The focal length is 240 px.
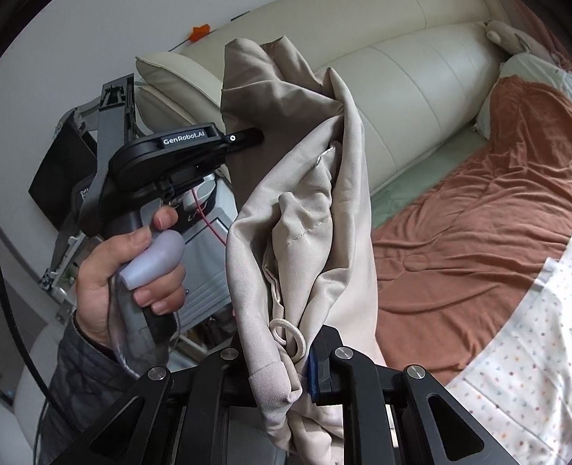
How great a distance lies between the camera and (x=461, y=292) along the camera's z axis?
0.30 meters

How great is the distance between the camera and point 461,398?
175 millimetres

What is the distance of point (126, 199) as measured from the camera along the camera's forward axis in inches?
4.06

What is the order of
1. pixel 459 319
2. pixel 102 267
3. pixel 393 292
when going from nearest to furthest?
pixel 102 267 → pixel 459 319 → pixel 393 292

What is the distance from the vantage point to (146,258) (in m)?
0.10

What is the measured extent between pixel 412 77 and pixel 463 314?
593 millimetres

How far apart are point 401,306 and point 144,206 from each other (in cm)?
37.9

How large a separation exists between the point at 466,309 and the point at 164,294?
387 mm

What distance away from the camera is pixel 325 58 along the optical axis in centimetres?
47.6

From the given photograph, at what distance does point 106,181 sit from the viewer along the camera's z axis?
0.301ft

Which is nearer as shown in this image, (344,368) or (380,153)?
(344,368)

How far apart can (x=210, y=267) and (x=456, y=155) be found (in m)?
0.73

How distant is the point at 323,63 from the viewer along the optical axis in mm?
480

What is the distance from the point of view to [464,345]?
0.24 m

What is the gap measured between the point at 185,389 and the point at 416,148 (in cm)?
69.0

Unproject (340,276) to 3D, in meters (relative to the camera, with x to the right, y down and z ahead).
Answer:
(0.024, 0.019, 0.102)

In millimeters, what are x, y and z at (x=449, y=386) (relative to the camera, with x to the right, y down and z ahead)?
(202, 182, 192)

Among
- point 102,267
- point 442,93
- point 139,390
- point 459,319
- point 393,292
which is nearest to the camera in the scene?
point 139,390

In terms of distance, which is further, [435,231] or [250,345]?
[435,231]

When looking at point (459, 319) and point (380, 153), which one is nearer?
point (459, 319)

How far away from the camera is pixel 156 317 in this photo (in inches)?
3.98

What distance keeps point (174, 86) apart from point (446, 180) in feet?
2.16

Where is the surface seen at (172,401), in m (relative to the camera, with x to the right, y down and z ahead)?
(-0.040, 0.058, 0.060)
